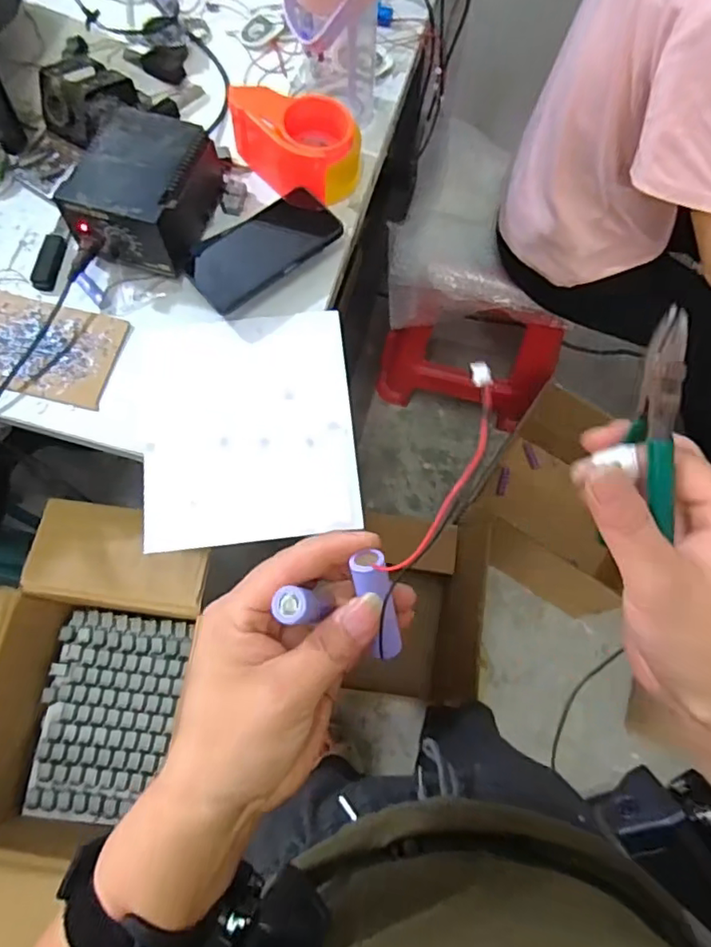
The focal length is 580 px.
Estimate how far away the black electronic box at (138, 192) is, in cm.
62.9
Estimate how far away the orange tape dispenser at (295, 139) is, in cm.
64.1
